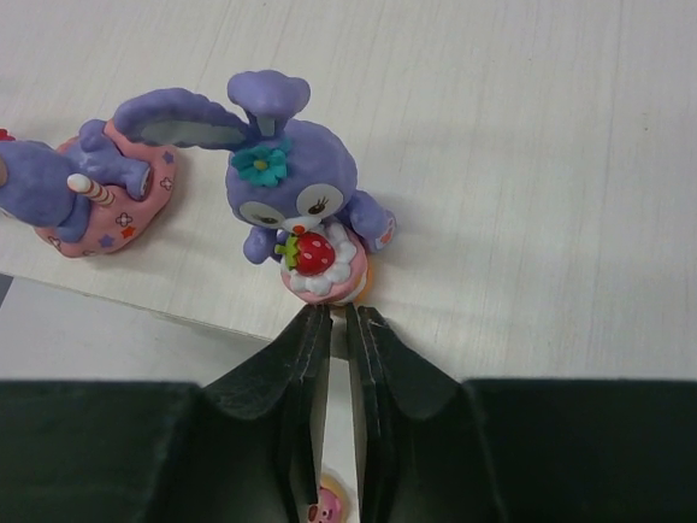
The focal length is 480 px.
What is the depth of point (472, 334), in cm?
14.1
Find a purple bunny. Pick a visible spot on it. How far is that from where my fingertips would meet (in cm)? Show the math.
Where the fingertips would meet: pixel (331, 292), depth ≈ 14.9 cm
Purple bunny: pixel (21, 176), depth ≈ 15.3 cm
Forward = object depth − fingertip depth = 15.3 − 14.9 = 0.4 cm
Right of the fingertips ≈ -10.2 cm
Down from the fingertips ≈ -3.7 cm
Distance = √(forward² + right² + down²) = √(0.4² + (-10.2)² + (-3.7)²) = 10.9 cm
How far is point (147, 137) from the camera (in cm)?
9.6
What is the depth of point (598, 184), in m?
0.143
